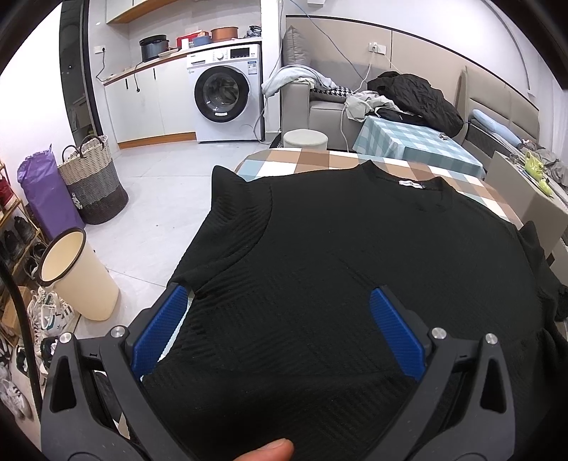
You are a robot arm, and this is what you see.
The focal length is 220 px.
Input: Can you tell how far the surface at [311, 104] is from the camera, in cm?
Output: 158.7 cm
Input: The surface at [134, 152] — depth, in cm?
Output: 215.1 cm
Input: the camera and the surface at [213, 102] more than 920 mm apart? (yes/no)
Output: yes
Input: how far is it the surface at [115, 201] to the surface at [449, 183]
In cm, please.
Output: 184.0 cm
